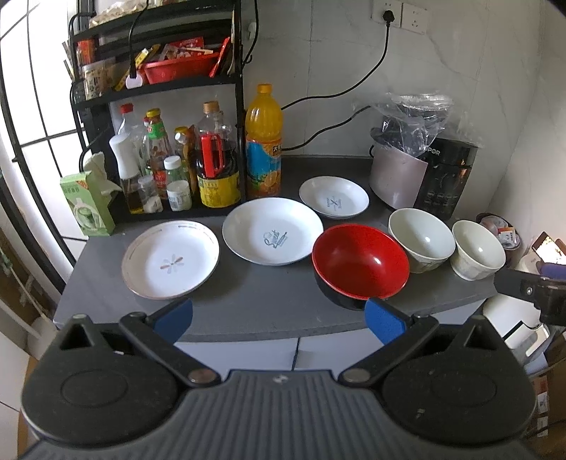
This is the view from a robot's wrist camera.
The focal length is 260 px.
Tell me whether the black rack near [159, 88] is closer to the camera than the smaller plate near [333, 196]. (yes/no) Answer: yes
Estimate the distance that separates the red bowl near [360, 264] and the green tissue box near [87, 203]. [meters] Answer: 0.623 m
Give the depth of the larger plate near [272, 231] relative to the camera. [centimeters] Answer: 58.2 cm
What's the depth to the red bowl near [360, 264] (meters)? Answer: 0.492 m
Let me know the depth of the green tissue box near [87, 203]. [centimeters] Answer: 49.3 cm
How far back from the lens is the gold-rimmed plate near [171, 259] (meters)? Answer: 0.507 m
